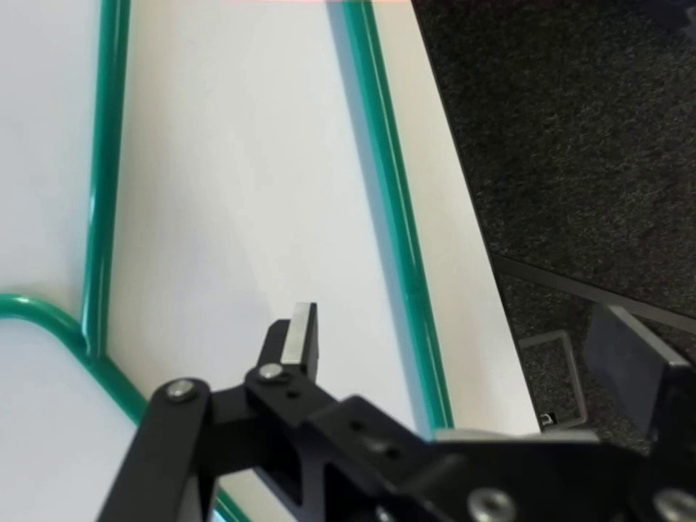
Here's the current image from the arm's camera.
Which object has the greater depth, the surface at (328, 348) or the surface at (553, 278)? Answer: surface at (553, 278)
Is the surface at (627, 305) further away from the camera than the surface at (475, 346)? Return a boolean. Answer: True
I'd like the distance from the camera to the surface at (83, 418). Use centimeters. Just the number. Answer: 19.0
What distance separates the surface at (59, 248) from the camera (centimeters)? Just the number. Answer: 17.4
